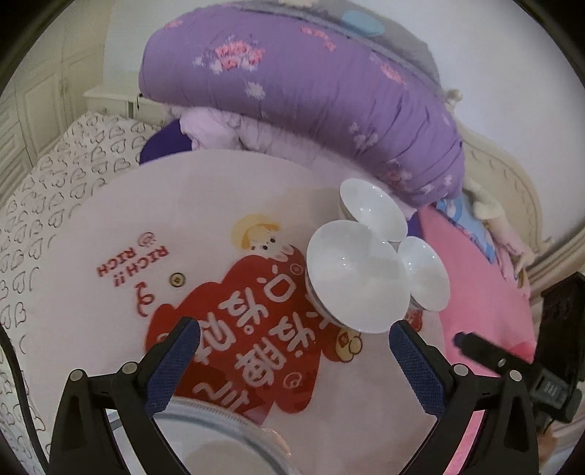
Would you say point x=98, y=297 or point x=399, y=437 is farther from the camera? point x=399, y=437
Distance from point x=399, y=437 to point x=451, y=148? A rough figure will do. 27in
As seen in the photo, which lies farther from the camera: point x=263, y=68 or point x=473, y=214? point x=473, y=214
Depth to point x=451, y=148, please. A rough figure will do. 20in
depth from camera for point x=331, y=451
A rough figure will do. 8in
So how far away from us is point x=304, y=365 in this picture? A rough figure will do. 10in
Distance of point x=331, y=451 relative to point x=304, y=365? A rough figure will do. 4in
